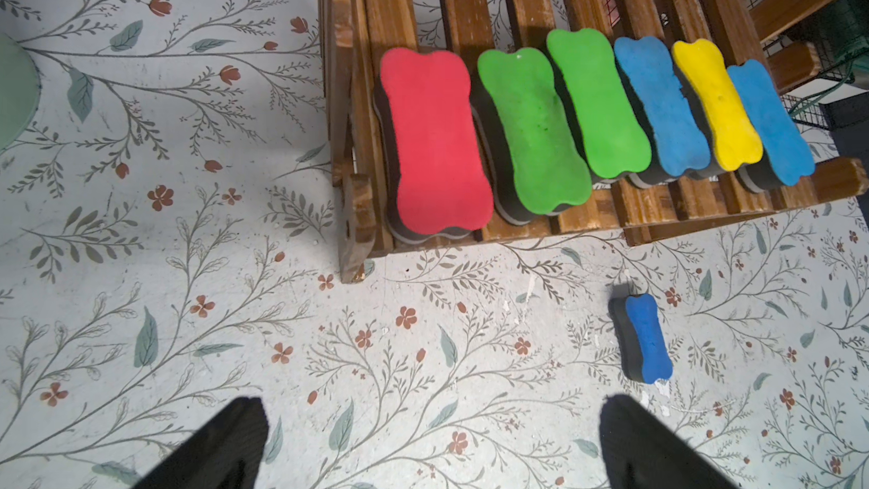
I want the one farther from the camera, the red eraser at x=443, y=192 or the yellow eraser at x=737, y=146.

the yellow eraser

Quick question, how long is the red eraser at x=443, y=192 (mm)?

65 mm

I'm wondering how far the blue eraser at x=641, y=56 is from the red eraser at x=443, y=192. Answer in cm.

13.1 cm

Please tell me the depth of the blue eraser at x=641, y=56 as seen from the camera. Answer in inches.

7.0 in

